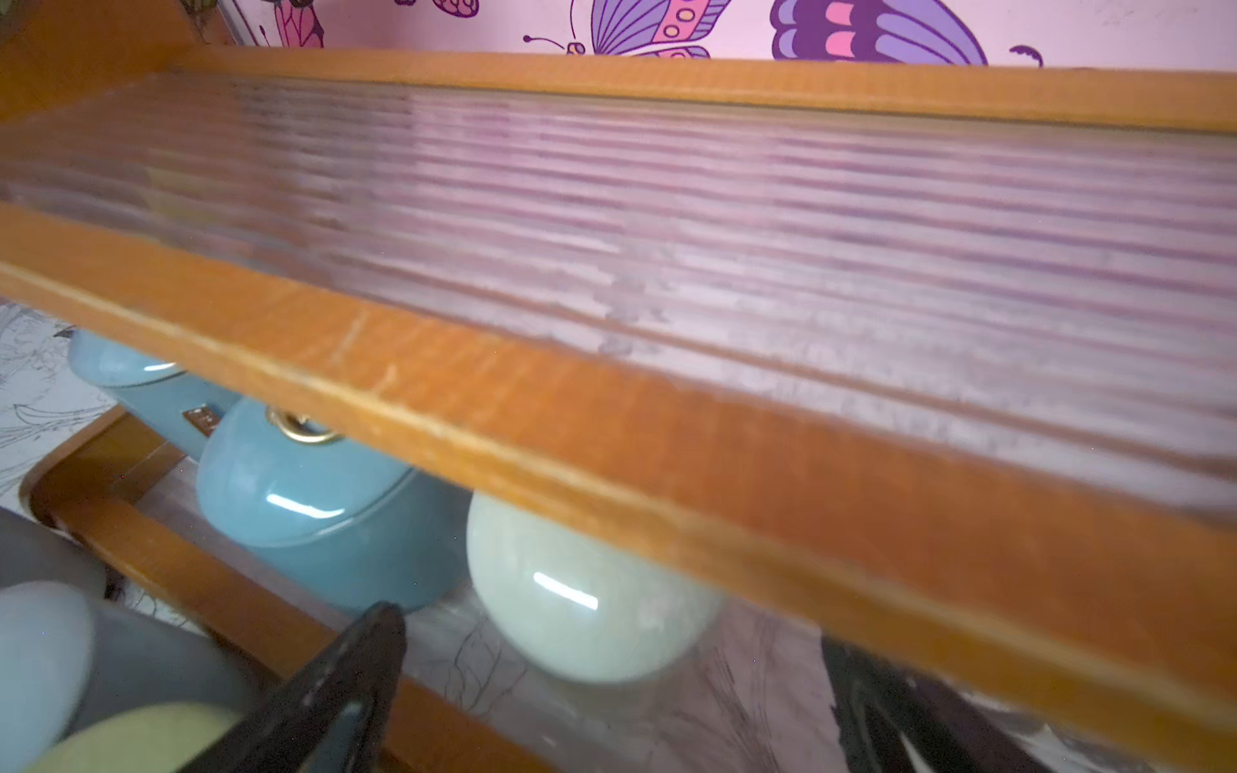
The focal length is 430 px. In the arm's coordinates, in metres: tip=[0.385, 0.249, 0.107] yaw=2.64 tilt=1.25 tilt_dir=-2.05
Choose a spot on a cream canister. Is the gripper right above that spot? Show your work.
Cream canister: at (588, 596)
Going straight down, the gripper lands at: (610, 627)
Gap right in the picture ≈ -0.005 m
Gap up in the picture ≈ 0.005 m
Picture right, in the arm's axes = (cos(yaw), sin(yaw)) = (cos(2.64), sin(2.64)) = (-0.877, 0.481)
Picture up, in the arm's axes = (-sin(yaw), cos(yaw)) = (-0.481, -0.877)
Move = gap right · picture right + gap up · picture up = -0.005 · (-0.877, 0.481) + 0.005 · (-0.481, -0.877) = (0.002, -0.007) m
Target = tip + move = (0.385, 0.249) + (0.002, -0.007) = (0.387, 0.242) m
Length of the move = √(0.002² + (-0.007)²) = 0.007 m
Lined up (within 0.02 m)? 0.007 < 0.02, so yes
